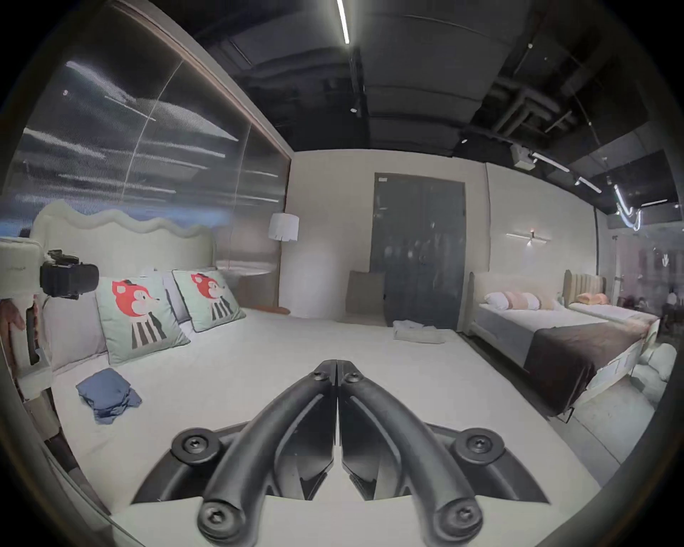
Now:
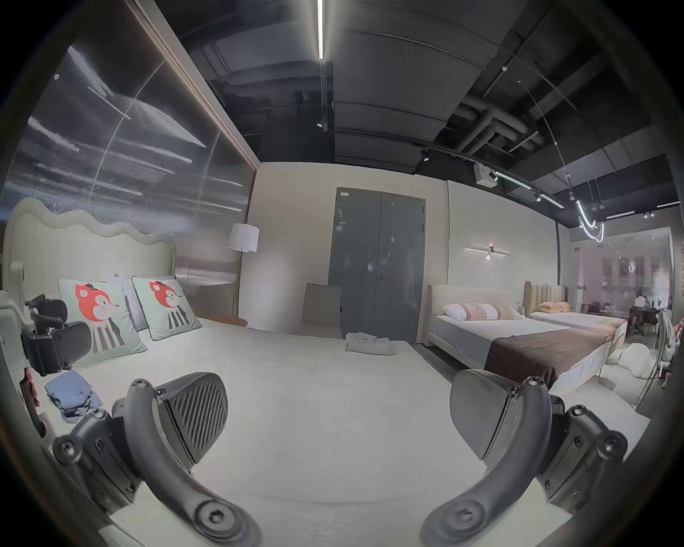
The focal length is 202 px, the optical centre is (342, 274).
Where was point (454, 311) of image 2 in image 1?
[496, 299]
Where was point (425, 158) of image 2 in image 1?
[463, 140]
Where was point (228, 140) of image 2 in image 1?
[260, 132]
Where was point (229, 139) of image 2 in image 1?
[261, 131]
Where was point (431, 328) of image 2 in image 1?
[473, 317]
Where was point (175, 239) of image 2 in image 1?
[214, 231]
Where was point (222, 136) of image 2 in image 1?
[254, 129]
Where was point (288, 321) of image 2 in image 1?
[332, 309]
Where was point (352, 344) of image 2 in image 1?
[400, 332]
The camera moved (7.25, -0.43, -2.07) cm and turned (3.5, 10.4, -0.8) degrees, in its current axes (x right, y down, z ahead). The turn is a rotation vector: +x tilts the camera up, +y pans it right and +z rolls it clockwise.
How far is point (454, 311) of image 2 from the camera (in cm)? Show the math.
Same point in image 1: (496, 299)
Lens distortion: too large to triangulate
Depth ≈ 248.2 cm
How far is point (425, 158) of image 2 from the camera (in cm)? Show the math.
Same point in image 1: (463, 140)
Lens distortion: too large to triangulate
Depth ≈ 217.0 cm
